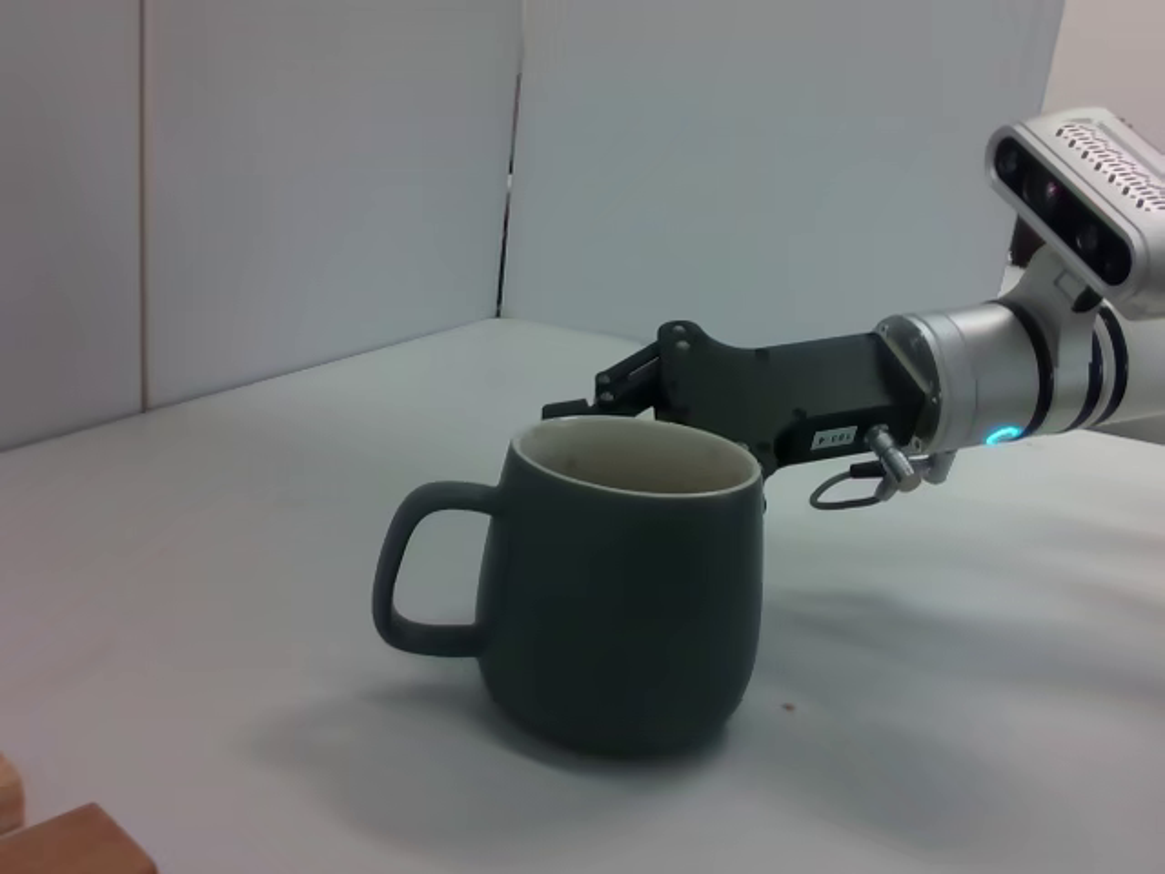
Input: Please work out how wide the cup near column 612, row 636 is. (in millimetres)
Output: about 117mm
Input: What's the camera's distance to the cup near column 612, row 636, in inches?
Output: about 12.5in
